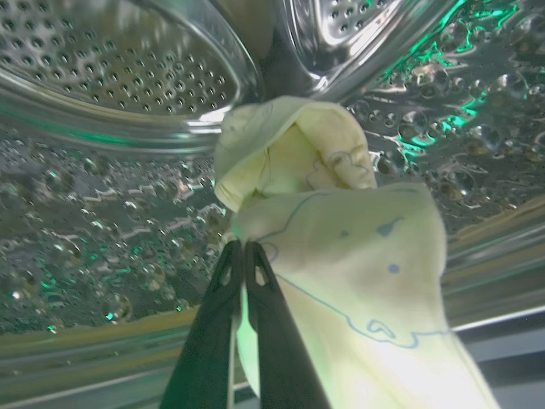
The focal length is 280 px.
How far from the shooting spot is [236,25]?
0.801 ft

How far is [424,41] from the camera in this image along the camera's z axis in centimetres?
25.5

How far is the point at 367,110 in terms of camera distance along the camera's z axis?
0.29m

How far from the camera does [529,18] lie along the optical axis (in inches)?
7.96

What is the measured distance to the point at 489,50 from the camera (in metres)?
0.23

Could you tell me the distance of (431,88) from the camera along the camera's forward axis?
25.6 centimetres

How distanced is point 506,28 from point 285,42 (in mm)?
170

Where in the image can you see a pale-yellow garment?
(331, 256)

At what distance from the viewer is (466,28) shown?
0.23m

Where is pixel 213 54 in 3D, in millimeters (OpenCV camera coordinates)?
(-56, -142, 262)

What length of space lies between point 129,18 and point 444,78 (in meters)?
0.26

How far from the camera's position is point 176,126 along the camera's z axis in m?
0.29

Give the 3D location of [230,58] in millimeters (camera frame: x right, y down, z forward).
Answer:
(-42, -142, 272)
